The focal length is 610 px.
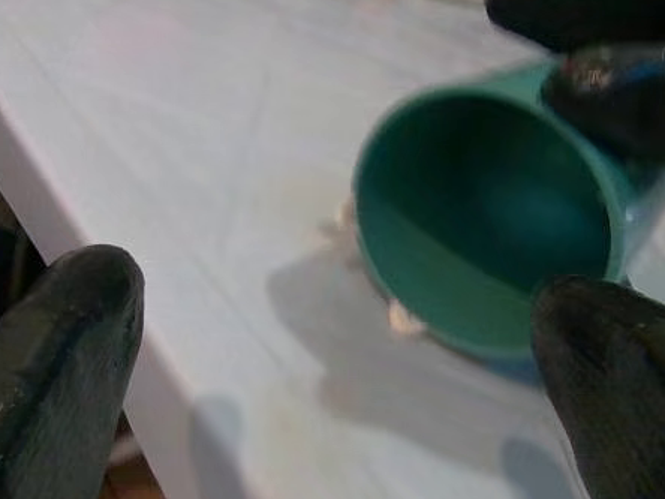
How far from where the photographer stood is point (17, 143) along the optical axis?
229 millimetres

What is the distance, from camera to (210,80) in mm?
325

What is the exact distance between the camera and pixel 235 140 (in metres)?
0.278

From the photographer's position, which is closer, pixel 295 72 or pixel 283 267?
pixel 283 267

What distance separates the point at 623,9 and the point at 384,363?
13.8 centimetres

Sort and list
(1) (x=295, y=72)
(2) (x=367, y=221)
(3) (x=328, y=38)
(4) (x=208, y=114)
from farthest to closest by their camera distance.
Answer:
(3) (x=328, y=38), (1) (x=295, y=72), (4) (x=208, y=114), (2) (x=367, y=221)

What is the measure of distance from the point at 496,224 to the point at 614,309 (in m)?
0.145

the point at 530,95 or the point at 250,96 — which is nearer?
the point at 530,95

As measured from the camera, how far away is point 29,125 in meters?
0.235

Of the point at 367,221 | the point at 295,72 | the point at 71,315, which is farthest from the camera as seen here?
the point at 295,72

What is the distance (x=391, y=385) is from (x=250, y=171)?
0.389 feet

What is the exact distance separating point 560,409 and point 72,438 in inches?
2.71

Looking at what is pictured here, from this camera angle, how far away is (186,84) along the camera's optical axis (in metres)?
0.310

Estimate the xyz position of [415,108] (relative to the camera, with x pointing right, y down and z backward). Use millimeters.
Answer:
(25, -43, -185)

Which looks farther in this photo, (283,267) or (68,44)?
(68,44)

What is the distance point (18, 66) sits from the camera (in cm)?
27.1

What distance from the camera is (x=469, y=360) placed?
202 mm

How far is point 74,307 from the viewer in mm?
73

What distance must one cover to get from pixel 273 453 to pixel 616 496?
90 mm

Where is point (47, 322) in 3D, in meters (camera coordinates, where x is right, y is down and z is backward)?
(-0.033, 0.009, -0.069)

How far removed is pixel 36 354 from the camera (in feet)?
0.208

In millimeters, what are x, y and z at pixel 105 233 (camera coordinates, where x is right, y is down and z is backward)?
(-76, -6, -197)
